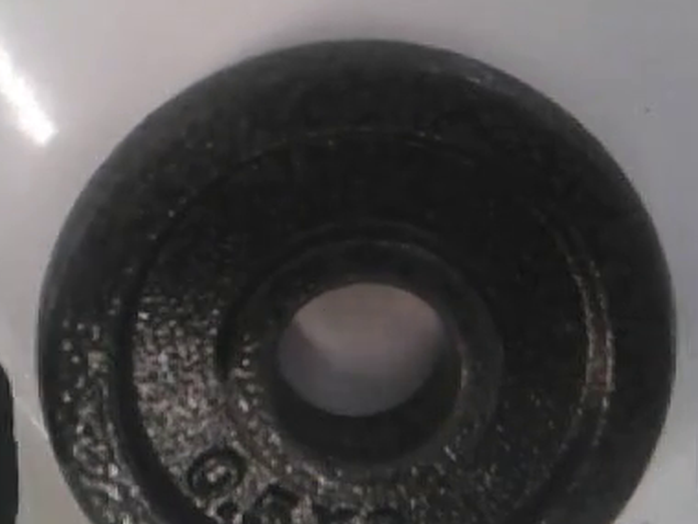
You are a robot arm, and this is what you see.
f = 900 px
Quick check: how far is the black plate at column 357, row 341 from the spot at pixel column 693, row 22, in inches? Roughly 3 in.
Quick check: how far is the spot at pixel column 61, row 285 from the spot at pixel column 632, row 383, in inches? Roughly 3 in.
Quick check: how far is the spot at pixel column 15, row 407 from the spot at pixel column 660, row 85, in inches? Roughly 5 in.
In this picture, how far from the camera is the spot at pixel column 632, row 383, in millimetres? The depth is 140 mm.
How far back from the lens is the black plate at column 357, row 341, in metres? Looks like 0.15 m.
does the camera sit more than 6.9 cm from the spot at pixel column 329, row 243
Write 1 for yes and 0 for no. 1
